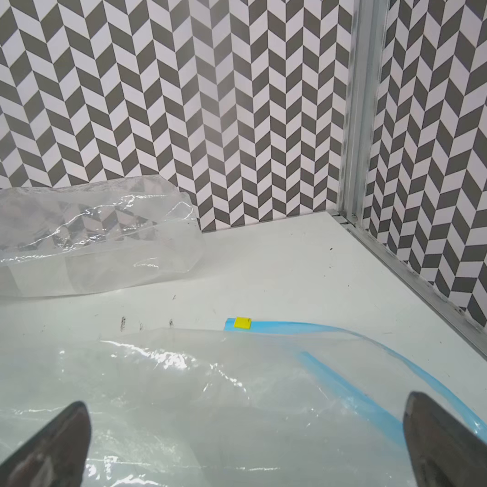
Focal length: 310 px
Exercise: find the lateral displacement from the fingertips to the yellow slider located at (242, 322). Answer: Right 1.4 cm
Is the gripper going to be short of the yellow slider located at (242, 322) even after moving 8 cm in the direction it points? True or false? Answer: True
